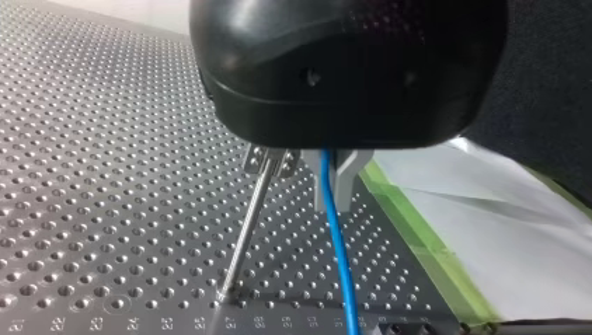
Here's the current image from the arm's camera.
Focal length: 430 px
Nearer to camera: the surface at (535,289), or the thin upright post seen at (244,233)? The thin upright post seen at (244,233)
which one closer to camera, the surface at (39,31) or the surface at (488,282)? The surface at (488,282)
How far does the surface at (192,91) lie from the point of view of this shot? About 59.4 centimeters
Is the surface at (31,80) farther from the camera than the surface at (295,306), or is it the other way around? The surface at (31,80)
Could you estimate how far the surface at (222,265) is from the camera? About 32.0 centimeters
